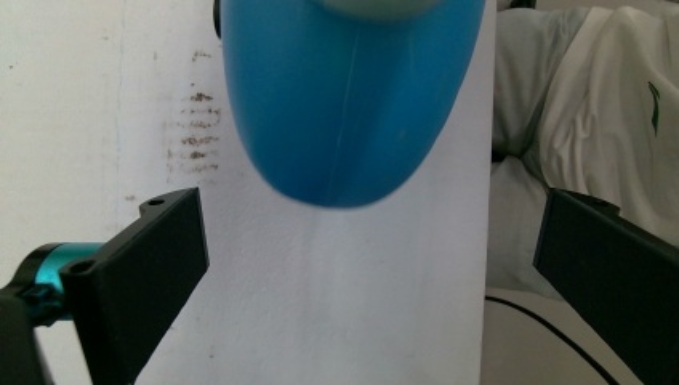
1. I need to know which of the surface at column 527, row 252 and the surface at column 586, row 363 is farther from the camera.
the surface at column 586, row 363
2. I need to know which of the surface at column 124, row 339 and the surface at column 64, row 68 is farther from the camera.
the surface at column 64, row 68
3. I need to know which of the surface at column 247, row 182 and the surface at column 112, row 348 is farther from the camera.
the surface at column 247, row 182
